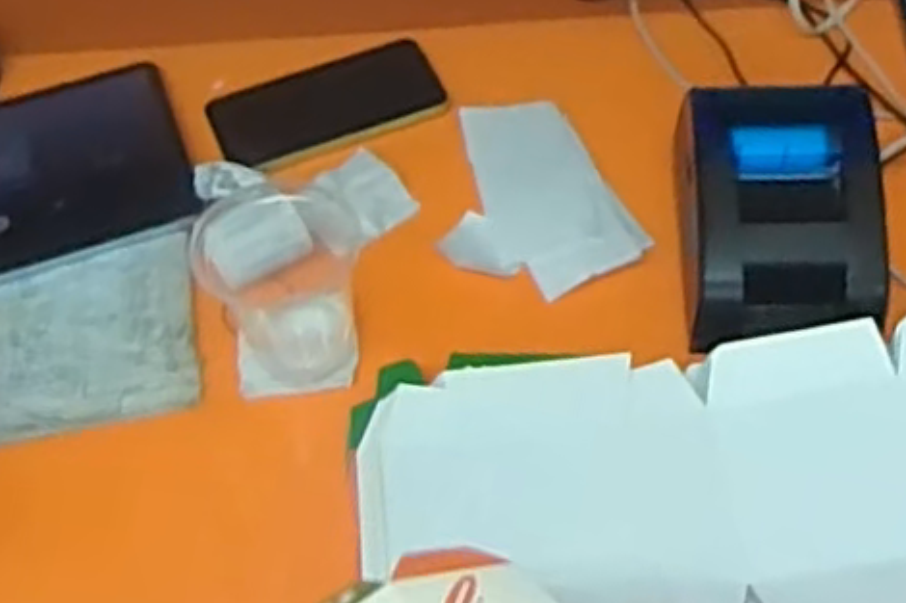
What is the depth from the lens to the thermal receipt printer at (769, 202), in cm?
69.4
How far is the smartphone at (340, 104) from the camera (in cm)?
81.6
